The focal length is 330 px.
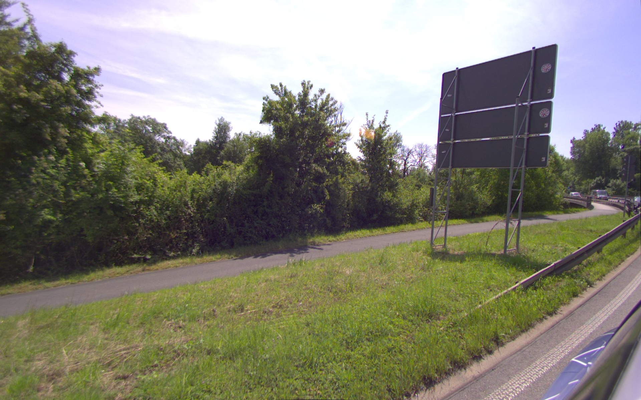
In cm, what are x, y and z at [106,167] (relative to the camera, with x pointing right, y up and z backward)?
(-647, 84, -1023)

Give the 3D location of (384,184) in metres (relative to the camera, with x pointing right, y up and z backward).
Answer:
(3.49, 0.60, -17.04)

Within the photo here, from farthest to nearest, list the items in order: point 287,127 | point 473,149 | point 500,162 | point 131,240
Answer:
point 287,127
point 131,240
point 473,149
point 500,162

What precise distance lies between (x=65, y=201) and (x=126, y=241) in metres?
2.05

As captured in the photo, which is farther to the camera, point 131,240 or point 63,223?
point 131,240

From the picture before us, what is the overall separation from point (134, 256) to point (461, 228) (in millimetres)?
13679

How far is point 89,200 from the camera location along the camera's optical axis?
9887 millimetres

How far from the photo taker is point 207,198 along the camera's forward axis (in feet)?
39.5

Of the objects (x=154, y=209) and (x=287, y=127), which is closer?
(x=154, y=209)

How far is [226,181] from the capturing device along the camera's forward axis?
11.9 metres

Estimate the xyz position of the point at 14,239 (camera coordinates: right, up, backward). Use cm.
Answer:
(-807, -112, -887)

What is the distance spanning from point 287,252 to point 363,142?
9.45 metres

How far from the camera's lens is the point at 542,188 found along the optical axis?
26423 millimetres

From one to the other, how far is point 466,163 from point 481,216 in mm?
11992

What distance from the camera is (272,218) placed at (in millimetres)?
12762

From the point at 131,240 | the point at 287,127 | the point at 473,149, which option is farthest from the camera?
the point at 287,127

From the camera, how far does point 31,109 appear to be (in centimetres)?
986

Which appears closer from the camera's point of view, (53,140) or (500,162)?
(500,162)

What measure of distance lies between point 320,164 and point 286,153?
7.31ft

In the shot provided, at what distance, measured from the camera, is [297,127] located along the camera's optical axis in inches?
524

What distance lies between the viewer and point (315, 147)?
1545cm

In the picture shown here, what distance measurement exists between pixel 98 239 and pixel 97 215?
0.80m

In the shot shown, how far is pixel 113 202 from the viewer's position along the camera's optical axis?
10.0m
